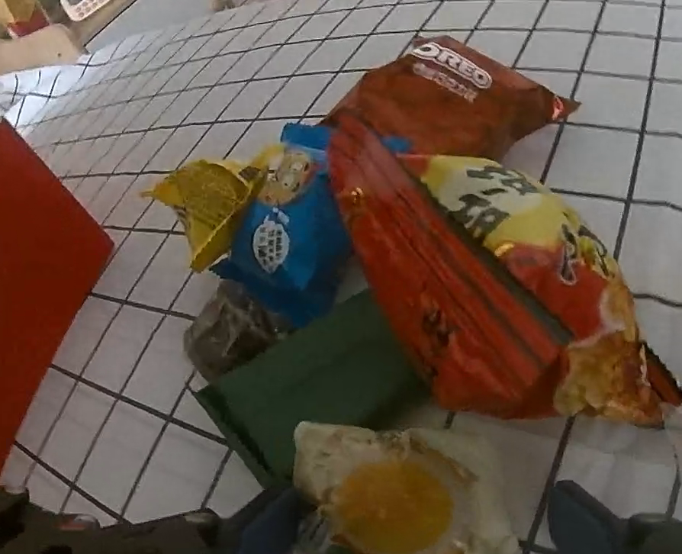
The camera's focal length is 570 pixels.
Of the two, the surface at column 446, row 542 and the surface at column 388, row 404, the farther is the surface at column 388, row 404.
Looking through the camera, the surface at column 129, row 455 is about 22.3 cm away.
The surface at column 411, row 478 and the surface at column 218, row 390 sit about 8.2 cm from each other.
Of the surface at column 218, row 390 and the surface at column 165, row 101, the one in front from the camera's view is the surface at column 218, row 390.
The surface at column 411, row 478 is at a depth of 12.9 cm.
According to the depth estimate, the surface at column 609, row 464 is 14.8 cm from the camera.
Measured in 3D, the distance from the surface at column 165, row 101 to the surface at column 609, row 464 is 41.5 cm.
